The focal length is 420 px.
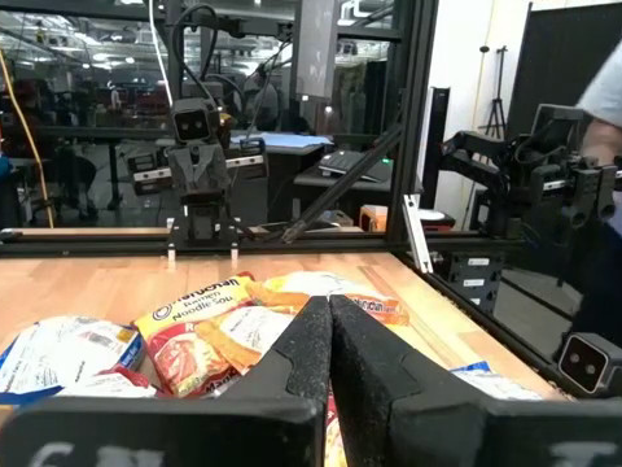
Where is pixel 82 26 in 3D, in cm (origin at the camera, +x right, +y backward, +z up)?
(-171.0, -301.6, 154.2)

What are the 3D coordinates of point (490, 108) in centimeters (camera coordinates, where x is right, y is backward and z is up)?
(133.7, -321.9, 93.5)

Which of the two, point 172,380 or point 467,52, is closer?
point 172,380

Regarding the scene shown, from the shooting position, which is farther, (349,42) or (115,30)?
(349,42)

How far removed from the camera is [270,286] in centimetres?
42.4

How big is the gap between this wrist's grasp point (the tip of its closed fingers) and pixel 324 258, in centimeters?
65.6

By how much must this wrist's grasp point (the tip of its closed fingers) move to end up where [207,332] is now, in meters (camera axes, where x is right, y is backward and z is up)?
(-0.095, -0.256, -0.068)

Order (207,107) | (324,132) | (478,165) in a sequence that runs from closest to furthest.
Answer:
1. (207,107)
2. (478,165)
3. (324,132)

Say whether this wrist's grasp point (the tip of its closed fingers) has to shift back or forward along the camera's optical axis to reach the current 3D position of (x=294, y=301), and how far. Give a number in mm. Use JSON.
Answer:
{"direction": "forward", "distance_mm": 293}

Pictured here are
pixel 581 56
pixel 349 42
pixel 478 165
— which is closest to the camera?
pixel 478 165

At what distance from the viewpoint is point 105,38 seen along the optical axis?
3097mm

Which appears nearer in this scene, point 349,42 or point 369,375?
point 369,375

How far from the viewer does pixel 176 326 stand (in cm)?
37.5

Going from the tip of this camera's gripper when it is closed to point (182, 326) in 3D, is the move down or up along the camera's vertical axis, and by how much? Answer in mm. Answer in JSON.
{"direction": "down", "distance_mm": 64}

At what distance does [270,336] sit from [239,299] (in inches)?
2.55

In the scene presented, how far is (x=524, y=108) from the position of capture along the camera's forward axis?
296.9 centimetres

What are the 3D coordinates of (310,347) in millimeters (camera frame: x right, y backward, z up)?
(0, -75, -20)

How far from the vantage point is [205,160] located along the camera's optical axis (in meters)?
0.533

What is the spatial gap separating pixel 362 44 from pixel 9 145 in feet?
9.336

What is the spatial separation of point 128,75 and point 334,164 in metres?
2.712

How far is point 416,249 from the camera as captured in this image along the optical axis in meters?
0.747

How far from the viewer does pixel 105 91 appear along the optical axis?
3.173 meters

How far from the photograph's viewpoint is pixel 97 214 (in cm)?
332.1

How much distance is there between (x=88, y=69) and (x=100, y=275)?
3.125m

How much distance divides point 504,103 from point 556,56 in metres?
0.458

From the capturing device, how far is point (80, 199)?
3.240m

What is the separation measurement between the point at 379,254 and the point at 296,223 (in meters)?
0.169
